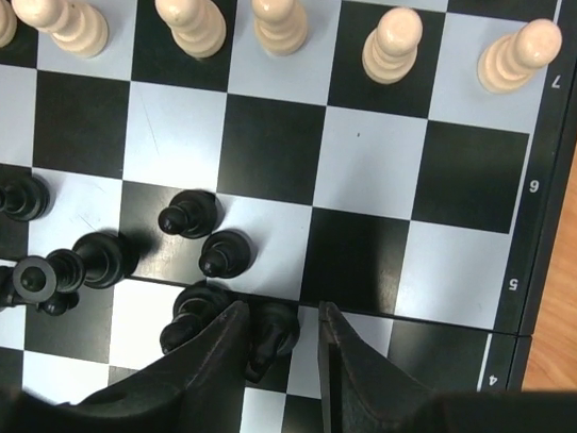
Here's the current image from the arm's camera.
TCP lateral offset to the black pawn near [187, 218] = left 2.7cm
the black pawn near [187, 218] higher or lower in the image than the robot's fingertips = higher
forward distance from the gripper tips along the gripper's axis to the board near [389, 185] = 2.9cm
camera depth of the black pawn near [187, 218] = 13.2cm
